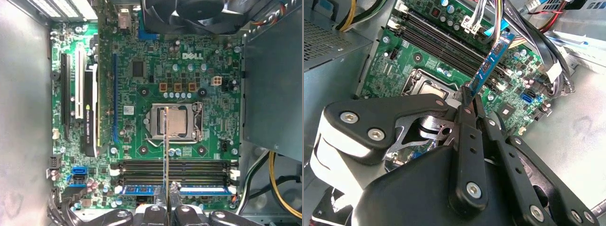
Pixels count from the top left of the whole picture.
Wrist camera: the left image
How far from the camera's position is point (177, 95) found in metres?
0.253

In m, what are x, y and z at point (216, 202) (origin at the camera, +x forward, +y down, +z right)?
(0.262, 0.120, 0.088)

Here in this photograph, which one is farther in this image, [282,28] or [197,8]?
[282,28]

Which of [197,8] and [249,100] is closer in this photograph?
[197,8]

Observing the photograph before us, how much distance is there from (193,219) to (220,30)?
177 mm

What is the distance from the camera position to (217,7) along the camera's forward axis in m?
0.155

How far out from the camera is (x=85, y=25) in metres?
0.257

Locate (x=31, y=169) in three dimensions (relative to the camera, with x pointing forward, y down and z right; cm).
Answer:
(22.4, 6.3, -13.4)

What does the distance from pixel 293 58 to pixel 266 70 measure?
0.043m

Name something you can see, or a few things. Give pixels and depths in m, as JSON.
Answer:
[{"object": "processor socket", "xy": [182, 119], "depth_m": 0.254}, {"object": "motherboard", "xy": [134, 144], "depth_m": 0.261}]

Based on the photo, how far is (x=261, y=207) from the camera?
27.1cm

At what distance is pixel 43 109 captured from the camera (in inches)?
9.77

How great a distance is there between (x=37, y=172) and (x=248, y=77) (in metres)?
0.284

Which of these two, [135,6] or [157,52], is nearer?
[135,6]

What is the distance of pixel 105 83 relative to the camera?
0.685 ft

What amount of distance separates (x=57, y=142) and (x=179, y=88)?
173mm

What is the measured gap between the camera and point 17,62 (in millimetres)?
204

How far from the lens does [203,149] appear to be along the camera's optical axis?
0.851 ft
